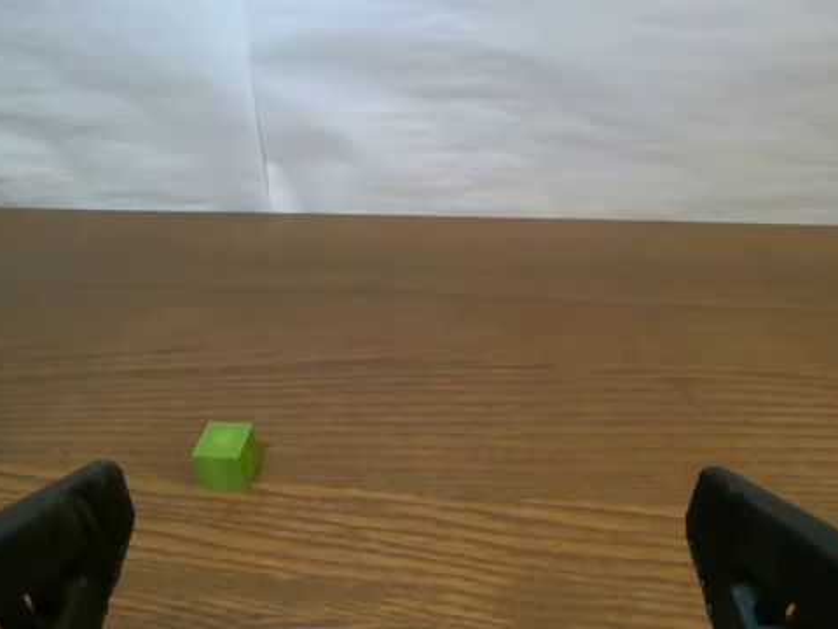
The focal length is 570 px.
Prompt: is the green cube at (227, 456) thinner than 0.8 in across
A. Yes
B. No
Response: B

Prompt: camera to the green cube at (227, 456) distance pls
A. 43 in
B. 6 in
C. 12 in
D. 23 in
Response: C

